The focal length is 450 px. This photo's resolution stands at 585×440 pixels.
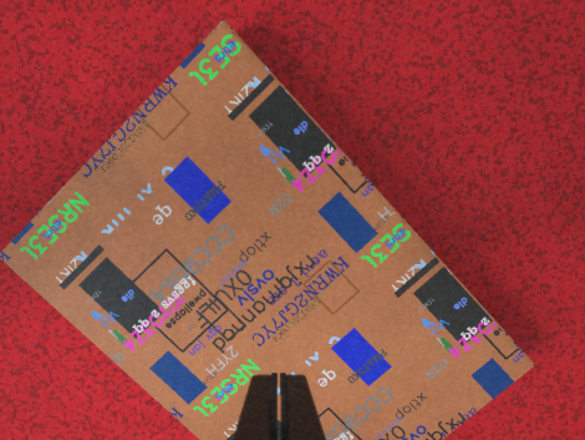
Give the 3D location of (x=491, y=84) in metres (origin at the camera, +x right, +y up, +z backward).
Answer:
(0.100, 0.068, -0.234)

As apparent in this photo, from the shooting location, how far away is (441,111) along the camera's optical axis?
0.235 metres

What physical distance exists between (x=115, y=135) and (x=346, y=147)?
113 mm

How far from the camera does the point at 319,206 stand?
21.3cm

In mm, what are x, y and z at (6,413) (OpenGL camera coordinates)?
(-165, -112, -252)

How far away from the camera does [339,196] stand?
0.213 m

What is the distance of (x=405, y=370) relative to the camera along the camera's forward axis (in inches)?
8.92

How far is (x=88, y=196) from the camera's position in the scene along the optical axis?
0.209 metres

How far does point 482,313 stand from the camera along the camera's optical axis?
0.223m

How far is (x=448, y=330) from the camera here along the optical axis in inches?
8.83

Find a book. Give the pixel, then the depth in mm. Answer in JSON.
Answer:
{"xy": [263, 276], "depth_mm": 217}

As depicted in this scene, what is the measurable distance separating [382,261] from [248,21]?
134mm

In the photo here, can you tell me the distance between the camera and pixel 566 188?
0.796ft
